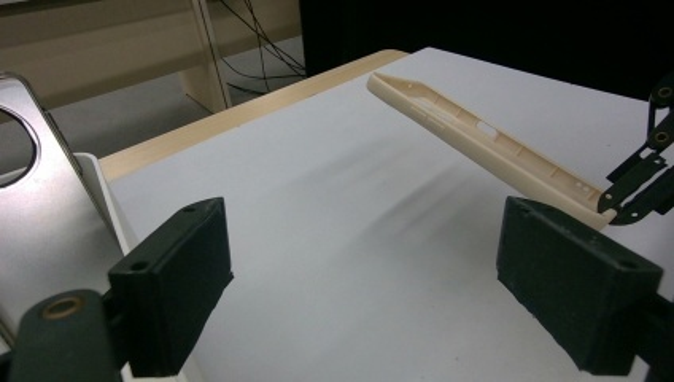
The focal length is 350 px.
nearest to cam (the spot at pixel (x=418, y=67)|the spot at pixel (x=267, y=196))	spot at pixel (x=267, y=196)
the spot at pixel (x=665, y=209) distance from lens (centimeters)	17.8
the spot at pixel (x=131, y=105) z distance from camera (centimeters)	207.2
